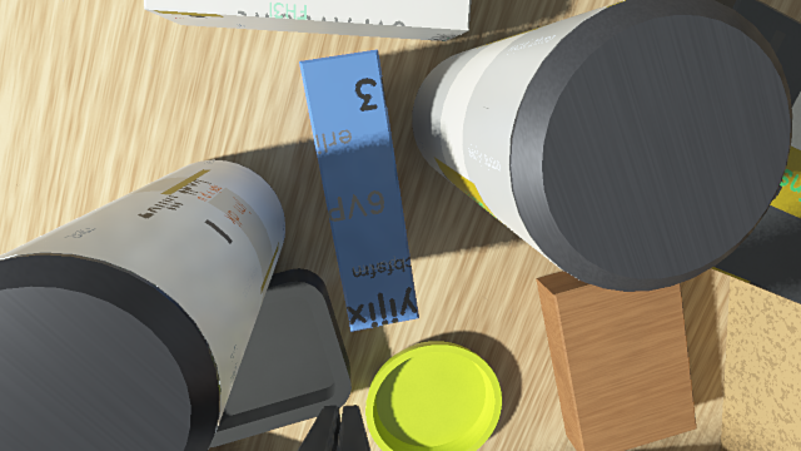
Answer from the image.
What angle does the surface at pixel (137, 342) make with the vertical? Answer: ~90°
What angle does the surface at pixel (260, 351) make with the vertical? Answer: ~90°
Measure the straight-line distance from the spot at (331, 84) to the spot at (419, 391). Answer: ~153 millimeters
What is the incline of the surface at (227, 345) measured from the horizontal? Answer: ~90°
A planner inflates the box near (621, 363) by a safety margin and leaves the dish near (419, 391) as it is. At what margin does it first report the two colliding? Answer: ~29 millimeters
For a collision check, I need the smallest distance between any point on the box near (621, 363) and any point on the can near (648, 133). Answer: ~51 millimeters
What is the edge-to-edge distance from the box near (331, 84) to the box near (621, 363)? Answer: ~63 millimeters
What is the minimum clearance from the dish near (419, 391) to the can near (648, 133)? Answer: ~71 millimeters
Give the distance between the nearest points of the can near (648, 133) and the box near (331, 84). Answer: ~14 millimeters
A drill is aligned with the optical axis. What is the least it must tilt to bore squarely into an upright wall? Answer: ~74°
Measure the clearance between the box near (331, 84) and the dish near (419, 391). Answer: ~37 millimeters
